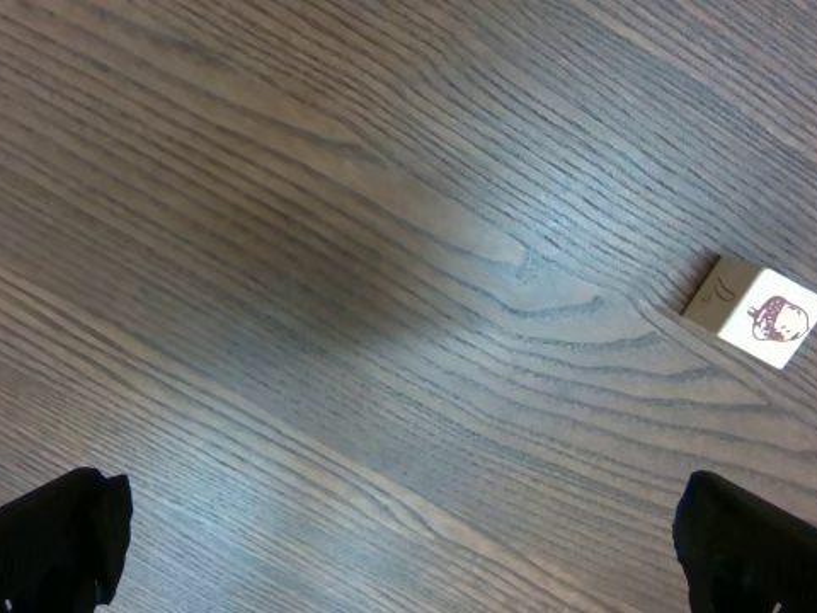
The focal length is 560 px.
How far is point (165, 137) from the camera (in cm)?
22.3
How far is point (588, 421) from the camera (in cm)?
25.0
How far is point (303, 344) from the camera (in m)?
0.24
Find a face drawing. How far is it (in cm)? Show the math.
Pixel: (782, 324)
Edges: (754, 319), (807, 319)
Apparent span = 807 - 754 = 53 px
Actual span ≈ 2.0 cm
Distance from the camera = focal length * actual span / apparent span = 560 * 2.0 / 53 = 21.1 cm
